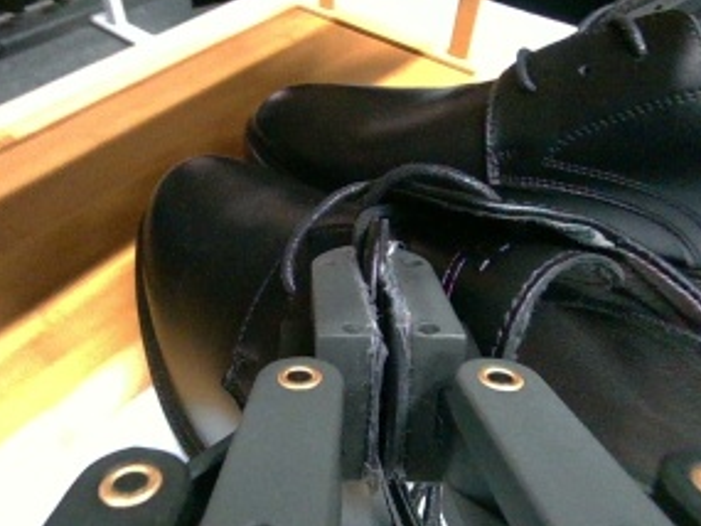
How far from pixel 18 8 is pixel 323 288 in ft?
8.47

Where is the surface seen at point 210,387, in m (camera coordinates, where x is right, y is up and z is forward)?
(-0.043, -0.038, 0.160)

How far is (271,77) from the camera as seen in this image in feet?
1.33

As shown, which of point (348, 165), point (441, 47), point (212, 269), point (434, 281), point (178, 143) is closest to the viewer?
point (434, 281)

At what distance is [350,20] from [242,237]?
360 mm

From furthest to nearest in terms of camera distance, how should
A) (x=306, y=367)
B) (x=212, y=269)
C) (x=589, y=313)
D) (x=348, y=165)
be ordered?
1. (x=348, y=165)
2. (x=212, y=269)
3. (x=589, y=313)
4. (x=306, y=367)

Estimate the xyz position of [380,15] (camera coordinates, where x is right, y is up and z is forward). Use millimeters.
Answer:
(26, 225, 484)

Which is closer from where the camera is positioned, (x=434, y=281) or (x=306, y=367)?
(x=306, y=367)

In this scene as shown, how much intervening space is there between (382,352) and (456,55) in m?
0.40

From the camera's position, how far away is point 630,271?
0.12 m

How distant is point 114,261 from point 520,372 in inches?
10.05

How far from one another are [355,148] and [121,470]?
0.18 metres

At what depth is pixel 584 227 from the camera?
0.11m

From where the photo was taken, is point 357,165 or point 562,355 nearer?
point 562,355

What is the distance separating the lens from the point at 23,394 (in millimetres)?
227

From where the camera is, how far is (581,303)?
12.8cm

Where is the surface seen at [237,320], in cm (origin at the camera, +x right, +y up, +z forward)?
(-3.4, -1.7, 15.6)

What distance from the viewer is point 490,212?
0.12 m

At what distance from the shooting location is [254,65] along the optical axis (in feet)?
1.37

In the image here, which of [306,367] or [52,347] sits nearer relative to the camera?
[306,367]

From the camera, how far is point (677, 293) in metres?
0.12

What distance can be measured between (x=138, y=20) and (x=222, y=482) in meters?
2.27

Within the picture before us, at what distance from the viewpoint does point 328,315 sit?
83 mm
